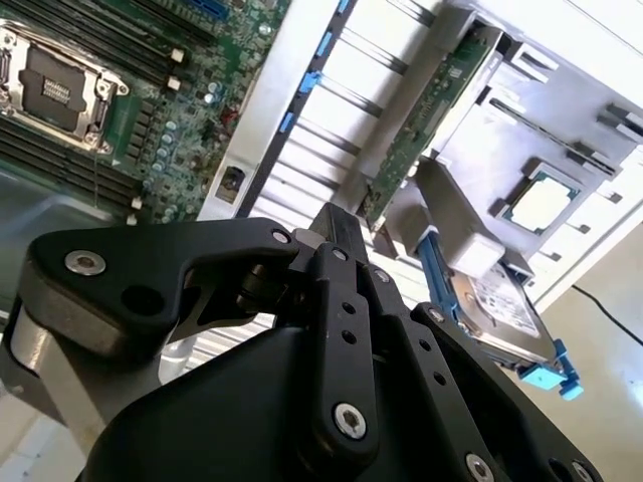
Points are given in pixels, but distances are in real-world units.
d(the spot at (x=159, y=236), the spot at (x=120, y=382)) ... 32 mm.
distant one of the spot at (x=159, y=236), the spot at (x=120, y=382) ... The spot at (x=159, y=236).
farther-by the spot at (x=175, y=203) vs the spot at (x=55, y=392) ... 302 mm.
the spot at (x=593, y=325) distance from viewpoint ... 1727 mm.
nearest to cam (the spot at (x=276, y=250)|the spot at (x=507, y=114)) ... The spot at (x=276, y=250).
